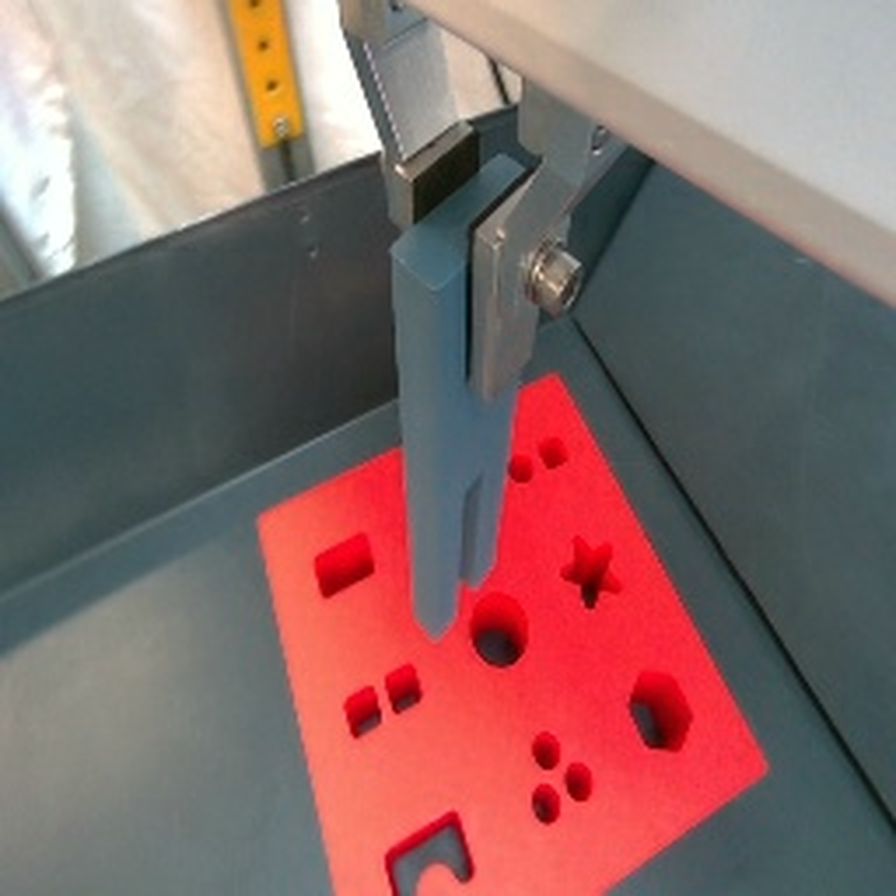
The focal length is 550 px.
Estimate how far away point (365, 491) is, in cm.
36.3
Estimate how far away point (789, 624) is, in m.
0.358
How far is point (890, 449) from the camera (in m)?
0.325
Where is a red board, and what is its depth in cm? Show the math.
Position in the image: (607, 729)
Edge pixels: (308, 761), (675, 586)
Size in the image = √((675 - 308)² + (761 - 586)²) = 407 px
Actual size ≈ 22.7 cm
Distance = focal length · actual size / size in the image = 550 · 22.7 / 407 = 30.7 cm
